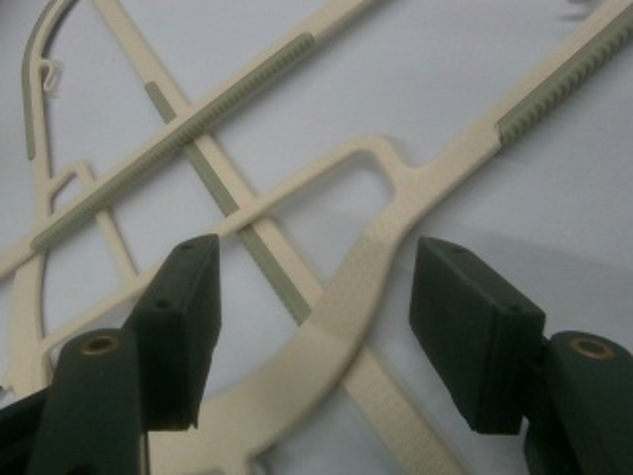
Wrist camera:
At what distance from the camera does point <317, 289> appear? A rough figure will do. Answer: 13 centimetres or so.
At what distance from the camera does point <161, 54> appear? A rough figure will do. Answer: 20 centimetres or so.
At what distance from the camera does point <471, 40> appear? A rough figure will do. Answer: 14 centimetres or so.
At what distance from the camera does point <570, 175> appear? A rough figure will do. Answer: 11 centimetres or so.
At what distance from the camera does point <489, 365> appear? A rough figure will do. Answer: 7 centimetres or so.
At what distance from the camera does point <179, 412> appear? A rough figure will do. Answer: 7 centimetres or so.
